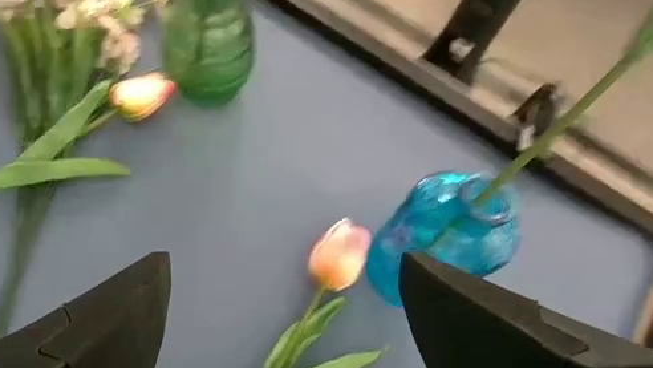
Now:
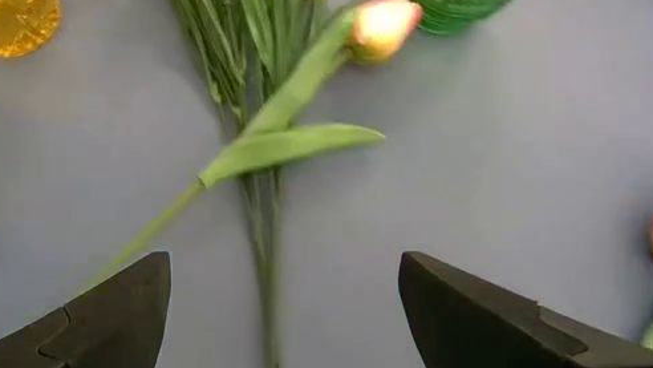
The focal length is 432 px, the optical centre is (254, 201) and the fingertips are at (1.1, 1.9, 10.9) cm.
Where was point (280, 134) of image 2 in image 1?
[43, 162]
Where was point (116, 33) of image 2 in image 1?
out of view
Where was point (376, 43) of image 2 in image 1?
[129, 105]
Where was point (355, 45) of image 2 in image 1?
[116, 106]
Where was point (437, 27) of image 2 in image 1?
[194, 99]
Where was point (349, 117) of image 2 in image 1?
[115, 157]
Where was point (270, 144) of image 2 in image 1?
[34, 168]
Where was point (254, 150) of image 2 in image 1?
[20, 172]
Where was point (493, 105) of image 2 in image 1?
[228, 157]
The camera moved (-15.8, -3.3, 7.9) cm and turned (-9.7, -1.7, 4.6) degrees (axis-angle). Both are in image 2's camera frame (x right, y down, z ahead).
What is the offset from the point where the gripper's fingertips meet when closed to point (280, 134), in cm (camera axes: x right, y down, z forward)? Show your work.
Match in image 1: (43, 162)
Lens distortion: small
Without the rotation = (43, 162) rotated by (9.7, 1.7, -4.6) degrees = (48, 105)
Parallax in x = 48 - 280 = -232 px
Pixels from centre = 48 - 254 = -206 px
Depth = (focal length · move right - pixels from centre · move ahead) / parallax = (432 · (-15.8) - (-206) · 7.9) / (-232) = (-6825.6 - (-1627.4)) / (-232) = -5198.2 / (-232) = 22.4 cm
Right of the camera = (x - centre x) · depth / focal length = (280 - 254) · 22.4 / 432 = 1.3 cm
Down from the camera = (y - centre y) · depth / focal length = (134 - 201) · 22.4 / 432 = -3.5 cm
Offset = (right, down, depth) - fingertips = (1.3, -3.5, 22.4) - (1.1, 1.9, 10.9) = (0.2, -5.4, 11.5) cm
Would the fingertips close on that exact spot? no
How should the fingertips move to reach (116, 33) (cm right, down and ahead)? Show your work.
Match in image 1: out of view, so can't triangulate
Depth by eye ≈ 26.9 cm
Right of the camera = (x - centre x) · depth / focal length = (116 - 254) · 26.9 / 432 = -8.6 cm
Down from the camera = (y - centre y) · depth / focal length = (33 - 201) · 26.9 / 432 = -10.5 cm
Offset = (right, down, depth) - fingertips = (-8.6, -10.5, 26.9) - (1.1, 1.9, 10.9) = (-9.7, -12.4, 16.0) cm
Would the fingertips close on that exact spot? no
